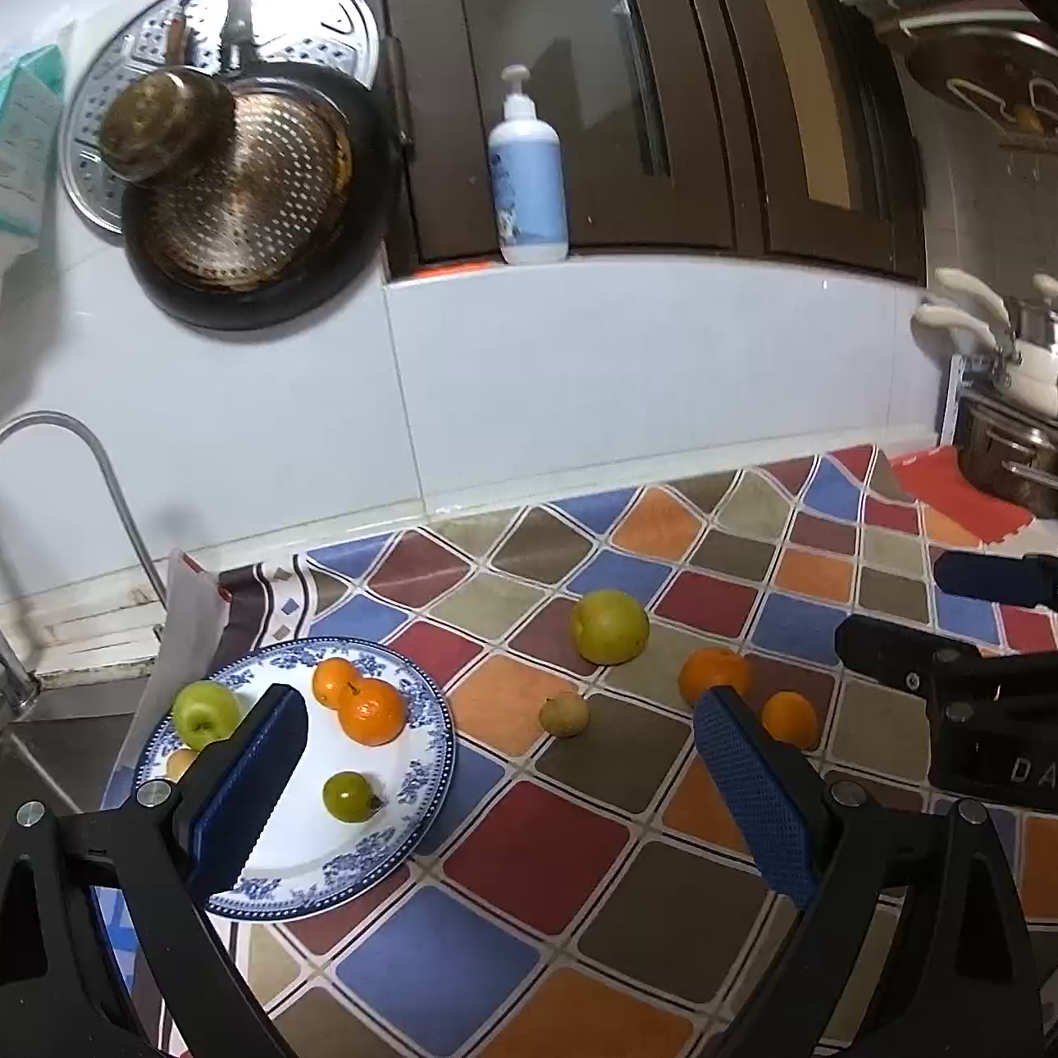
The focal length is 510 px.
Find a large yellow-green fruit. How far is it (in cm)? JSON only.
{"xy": [608, 622], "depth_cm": 30.2}
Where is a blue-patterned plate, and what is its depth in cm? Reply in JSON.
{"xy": [307, 864], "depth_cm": 20.9}
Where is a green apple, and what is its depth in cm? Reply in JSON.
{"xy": [207, 711], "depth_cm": 26.4}
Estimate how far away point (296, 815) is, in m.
0.238
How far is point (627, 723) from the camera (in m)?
0.278
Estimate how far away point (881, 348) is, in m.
0.451
